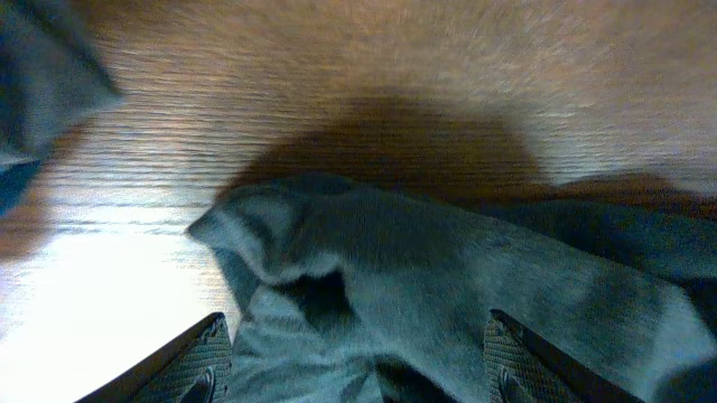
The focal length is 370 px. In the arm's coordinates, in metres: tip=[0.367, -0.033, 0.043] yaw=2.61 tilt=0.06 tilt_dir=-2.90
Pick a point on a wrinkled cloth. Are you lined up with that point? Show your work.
Wrinkled cloth: at (372, 270)
Going straight down, the gripper lands at: (352, 232)
Offset right in the picture ≈ 0.005 m
Offset up in the picture ≈ 0.012 m, ignoring height (the point only appears below the landing spot because of the viewpoint)
Picture right, in the arm's axes = (cos(yaw), sin(yaw)) = (cos(2.61), sin(2.61)) = (-0.862, 0.507)
Picture up, in the arm's axes = (-sin(yaw), cos(yaw)) = (-0.507, -0.862)
Move = offset right · picture right + offset up · picture up = 0.005 · (-0.862, 0.507) + 0.012 · (-0.507, -0.862) = (-0.010, -0.008) m
Goal = tip + move = (0.367, -0.033) + (-0.010, -0.008) = (0.357, -0.041) m
Length of the move = √((-0.010)² + (-0.008)²) = 0.013 m
Lined up (within 0.02 m)? 0.013 < 0.02, so yes
